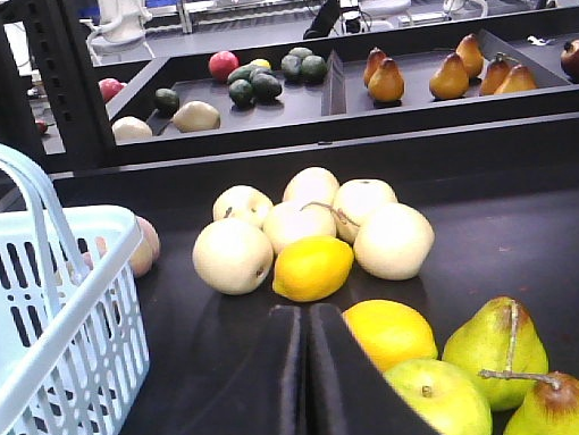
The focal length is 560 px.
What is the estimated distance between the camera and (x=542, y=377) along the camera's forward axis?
1.107ft

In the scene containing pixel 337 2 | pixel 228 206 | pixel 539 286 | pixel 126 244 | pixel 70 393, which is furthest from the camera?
pixel 337 2

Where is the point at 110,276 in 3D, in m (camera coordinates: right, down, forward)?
(-0.129, 0.043, 0.411)

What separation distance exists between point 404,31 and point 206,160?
913 mm

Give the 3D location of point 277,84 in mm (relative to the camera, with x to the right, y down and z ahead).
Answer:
(-27, -301, 1267)

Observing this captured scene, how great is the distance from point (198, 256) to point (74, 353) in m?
0.228

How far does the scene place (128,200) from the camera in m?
0.831

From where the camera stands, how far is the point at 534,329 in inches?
16.21

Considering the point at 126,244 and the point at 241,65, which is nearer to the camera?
the point at 126,244

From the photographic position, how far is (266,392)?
0.083 metres

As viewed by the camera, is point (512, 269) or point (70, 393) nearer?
point (70, 393)

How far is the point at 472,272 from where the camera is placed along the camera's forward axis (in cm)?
59.5

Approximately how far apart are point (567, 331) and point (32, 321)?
1.602ft

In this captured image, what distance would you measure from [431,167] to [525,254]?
0.752ft

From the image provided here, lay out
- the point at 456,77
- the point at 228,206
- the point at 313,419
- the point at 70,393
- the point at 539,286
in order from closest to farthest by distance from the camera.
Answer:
the point at 313,419 < the point at 70,393 < the point at 539,286 < the point at 228,206 < the point at 456,77

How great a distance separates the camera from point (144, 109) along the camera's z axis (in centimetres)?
127.2

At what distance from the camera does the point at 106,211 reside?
1.606 feet

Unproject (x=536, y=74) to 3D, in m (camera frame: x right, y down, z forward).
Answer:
(0.469, -0.273, 1.062)

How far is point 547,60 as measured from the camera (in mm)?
1290

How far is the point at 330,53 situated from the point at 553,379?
1.235 m

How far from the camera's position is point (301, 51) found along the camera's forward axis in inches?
57.49

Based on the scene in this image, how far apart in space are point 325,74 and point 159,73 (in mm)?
420

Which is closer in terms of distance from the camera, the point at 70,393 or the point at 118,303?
the point at 70,393
